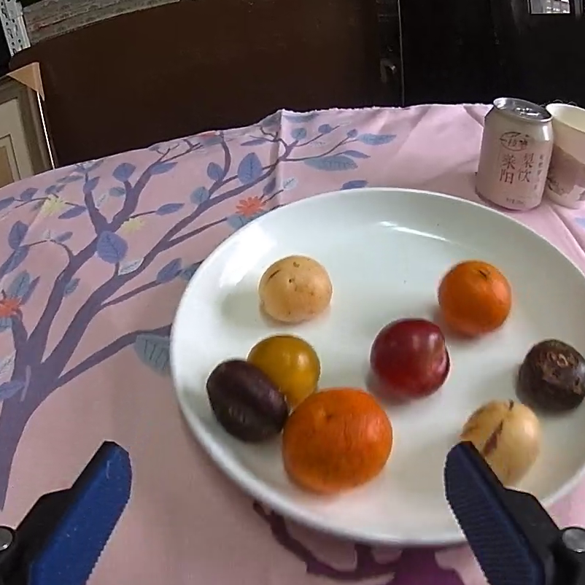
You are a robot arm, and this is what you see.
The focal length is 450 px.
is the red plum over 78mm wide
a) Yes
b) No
b
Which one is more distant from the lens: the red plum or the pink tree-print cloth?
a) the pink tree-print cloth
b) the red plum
a
